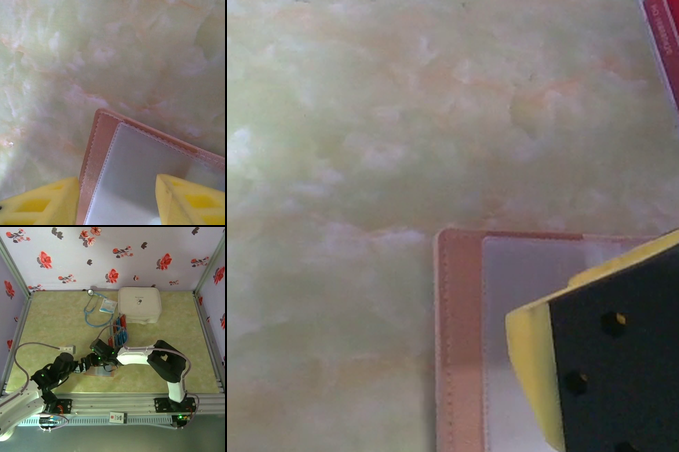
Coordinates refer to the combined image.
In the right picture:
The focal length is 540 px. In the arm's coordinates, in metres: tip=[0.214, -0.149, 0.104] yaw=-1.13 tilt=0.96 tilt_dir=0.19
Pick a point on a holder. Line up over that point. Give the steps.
Holder: at (461, 374)
Spot straight below the gripper: (389, 375)
Error right in the picture: about 0.025 m
Error up in the picture: about 0.001 m
Picture right, in the arm's axes = (cos(yaw), sin(yaw)) = (cos(-1.13), sin(-1.13)) = (0.427, -0.904)
Picture up, in the arm's axes = (-sin(yaw), cos(yaw)) = (0.904, 0.427)
Move = error right * picture right + error up * picture up = 0.025 * (0.427, -0.904) + 0.001 * (0.904, 0.427) = (0.012, -0.022) m
New position = tip + move = (0.214, -0.149) + (0.012, -0.022) = (0.226, -0.171) m
Length of the move = sqrt(0.012^2 + (-0.022)^2) = 0.025 m
Lined up already (within 0.02 m)? 0.025 >= 0.02, so no
